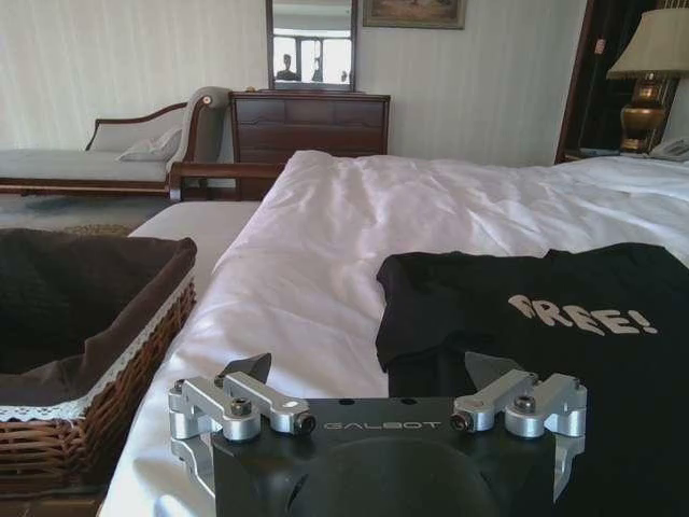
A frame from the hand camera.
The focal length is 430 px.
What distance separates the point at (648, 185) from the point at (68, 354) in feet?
4.7ft
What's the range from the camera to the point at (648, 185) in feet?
3.9ft
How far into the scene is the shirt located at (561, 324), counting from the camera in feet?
1.5ft
